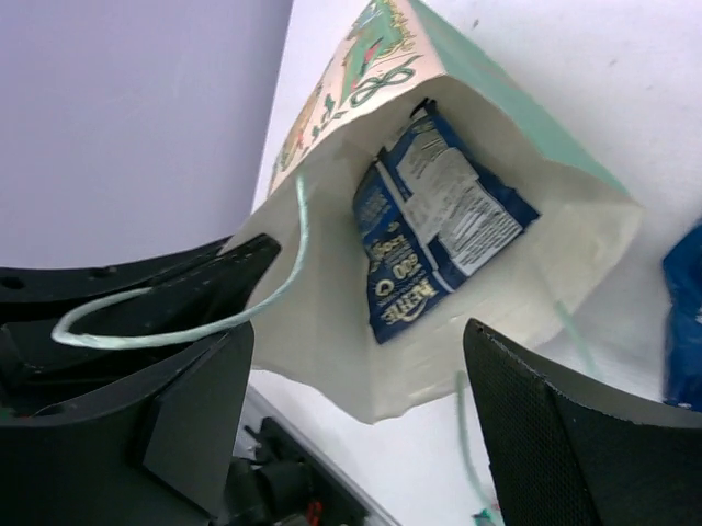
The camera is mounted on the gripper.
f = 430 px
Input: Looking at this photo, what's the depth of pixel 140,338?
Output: 17.1 centimetres
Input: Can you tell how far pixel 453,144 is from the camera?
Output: 29.4 centimetres
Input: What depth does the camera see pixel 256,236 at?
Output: 22.0 centimetres
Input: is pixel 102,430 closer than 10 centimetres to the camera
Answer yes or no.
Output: yes
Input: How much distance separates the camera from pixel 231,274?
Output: 20.6 centimetres
